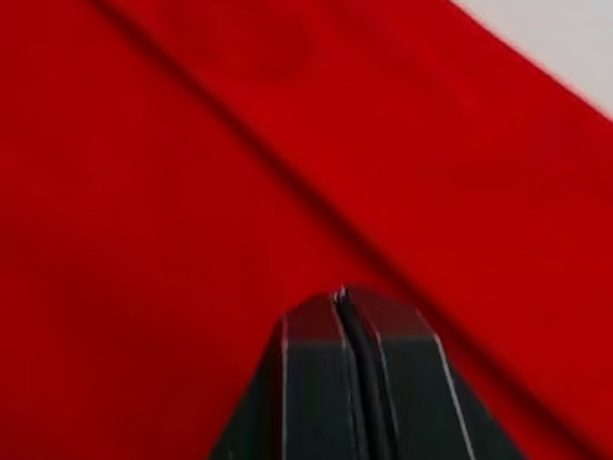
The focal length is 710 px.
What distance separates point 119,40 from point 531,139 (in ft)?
0.32

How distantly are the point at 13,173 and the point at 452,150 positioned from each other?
0.09 m

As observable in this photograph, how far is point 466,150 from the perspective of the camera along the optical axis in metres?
0.15

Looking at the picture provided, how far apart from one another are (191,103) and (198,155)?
0.02m

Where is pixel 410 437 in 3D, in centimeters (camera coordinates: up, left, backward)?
(-1.8, -0.9, -6.2)

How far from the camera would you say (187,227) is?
0.13m

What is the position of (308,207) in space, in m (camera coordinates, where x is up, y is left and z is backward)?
(0.004, 0.000, -0.143)

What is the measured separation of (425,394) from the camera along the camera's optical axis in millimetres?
66

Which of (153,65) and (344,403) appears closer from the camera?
(344,403)

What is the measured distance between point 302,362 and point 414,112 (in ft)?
0.32

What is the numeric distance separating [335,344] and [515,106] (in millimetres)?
102

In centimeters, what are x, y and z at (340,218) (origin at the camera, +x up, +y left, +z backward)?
(0.2, -0.7, -13.7)

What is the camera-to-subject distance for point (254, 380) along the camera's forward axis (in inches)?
2.92

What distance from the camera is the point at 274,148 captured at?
147 millimetres

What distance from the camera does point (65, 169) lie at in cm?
14.1

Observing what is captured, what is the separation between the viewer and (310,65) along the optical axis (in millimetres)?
165

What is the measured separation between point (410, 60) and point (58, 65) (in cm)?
8.1

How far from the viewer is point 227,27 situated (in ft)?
0.56

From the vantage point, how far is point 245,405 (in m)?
0.07
